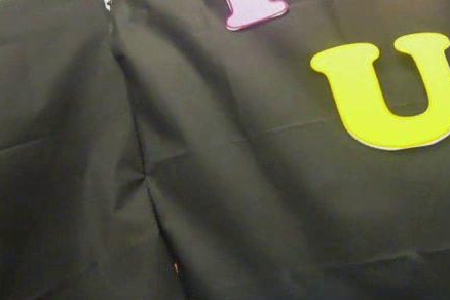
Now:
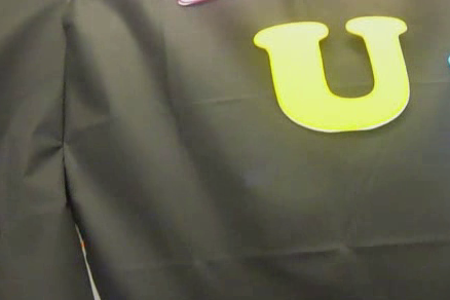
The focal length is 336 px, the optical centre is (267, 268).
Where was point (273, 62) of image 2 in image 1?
[333, 85]
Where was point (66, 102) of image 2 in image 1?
[140, 135]
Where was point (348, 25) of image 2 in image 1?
[396, 43]
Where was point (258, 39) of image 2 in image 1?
[315, 63]
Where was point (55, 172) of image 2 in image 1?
[143, 203]
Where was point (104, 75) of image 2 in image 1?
[171, 107]
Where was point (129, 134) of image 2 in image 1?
[209, 162]
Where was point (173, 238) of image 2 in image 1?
[261, 256]
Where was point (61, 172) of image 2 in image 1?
[148, 203]
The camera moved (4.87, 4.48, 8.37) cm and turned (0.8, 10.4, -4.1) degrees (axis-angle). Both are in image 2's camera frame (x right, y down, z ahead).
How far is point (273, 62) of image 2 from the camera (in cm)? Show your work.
Match in image 1: (333, 85)
Lens distortion: too large to triangulate
Estimated depth: about 59.2 cm
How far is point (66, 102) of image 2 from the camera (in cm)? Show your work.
Match in image 1: (140, 135)
Lens distortion: too large to triangulate
Estimated depth: about 59.9 cm
